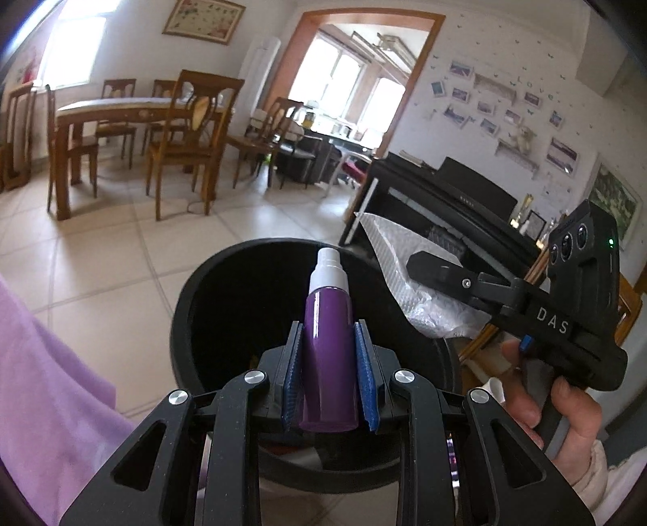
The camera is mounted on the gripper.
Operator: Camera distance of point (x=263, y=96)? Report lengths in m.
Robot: 2.74m.
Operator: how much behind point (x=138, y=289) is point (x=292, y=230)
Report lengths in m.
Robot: 1.02m.
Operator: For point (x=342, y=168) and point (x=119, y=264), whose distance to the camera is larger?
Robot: Point (x=342, y=168).
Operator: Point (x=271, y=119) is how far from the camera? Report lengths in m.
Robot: 2.33m.
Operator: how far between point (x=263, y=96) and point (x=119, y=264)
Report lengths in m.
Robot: 2.92m.
